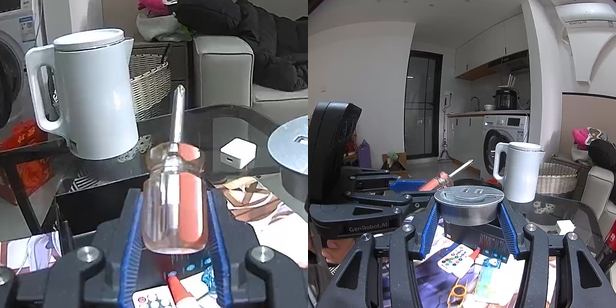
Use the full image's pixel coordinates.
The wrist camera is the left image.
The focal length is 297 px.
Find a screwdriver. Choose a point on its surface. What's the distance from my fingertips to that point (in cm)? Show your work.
Where the fingertips would meet: pixel (175, 198), depth ≈ 13.1 cm
Screwdriver: pixel (176, 201), depth ≈ 10.6 cm
Ahead = object depth − fingertip depth = 10.6 − 13.1 = -2.5 cm
Right of the fingertips ≈ 0.0 cm
Down from the fingertips ≈ -0.5 cm
Distance = √(ahead² + right² + down²) = √((-2.5)² + 0.0² + (-0.5)²) = 2.5 cm
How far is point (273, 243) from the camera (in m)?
0.33
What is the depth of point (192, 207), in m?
0.11
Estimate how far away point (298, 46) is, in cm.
119.0
